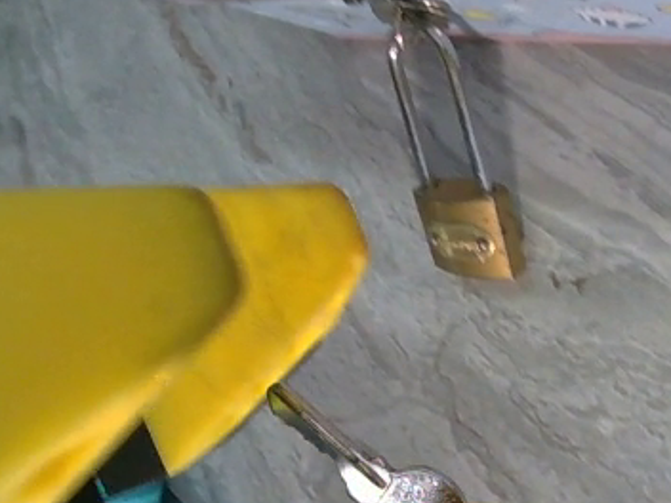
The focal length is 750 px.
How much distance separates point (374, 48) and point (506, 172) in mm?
72

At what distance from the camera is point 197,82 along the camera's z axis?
0.34 meters

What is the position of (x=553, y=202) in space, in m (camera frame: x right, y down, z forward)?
(0.061, -0.014, 0.202)

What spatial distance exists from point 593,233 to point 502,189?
0.03m

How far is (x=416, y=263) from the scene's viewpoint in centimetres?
24.1

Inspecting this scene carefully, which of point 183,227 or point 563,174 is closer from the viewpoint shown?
point 183,227

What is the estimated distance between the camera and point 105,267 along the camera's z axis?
81 millimetres

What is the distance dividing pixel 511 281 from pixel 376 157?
0.07 meters

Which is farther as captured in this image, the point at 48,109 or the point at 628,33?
the point at 48,109

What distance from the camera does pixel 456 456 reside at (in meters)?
0.23

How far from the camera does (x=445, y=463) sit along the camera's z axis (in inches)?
9.11

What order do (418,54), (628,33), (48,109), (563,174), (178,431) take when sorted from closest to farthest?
(178,431) < (628,33) < (563,174) < (418,54) < (48,109)

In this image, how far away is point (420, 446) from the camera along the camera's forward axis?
23.9cm

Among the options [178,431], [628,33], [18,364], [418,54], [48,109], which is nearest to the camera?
[18,364]

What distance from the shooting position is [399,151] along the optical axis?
24.7 cm

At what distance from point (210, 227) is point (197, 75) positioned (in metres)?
0.27

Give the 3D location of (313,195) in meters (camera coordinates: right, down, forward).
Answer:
(-0.003, -0.009, 0.129)

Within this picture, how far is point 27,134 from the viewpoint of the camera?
0.49 metres

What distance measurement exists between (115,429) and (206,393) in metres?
0.05

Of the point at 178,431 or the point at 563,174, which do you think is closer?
the point at 178,431

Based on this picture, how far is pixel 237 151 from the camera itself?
1.042ft

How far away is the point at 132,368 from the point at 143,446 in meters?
0.07

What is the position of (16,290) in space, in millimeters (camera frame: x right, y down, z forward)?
(-31, 4, 77)
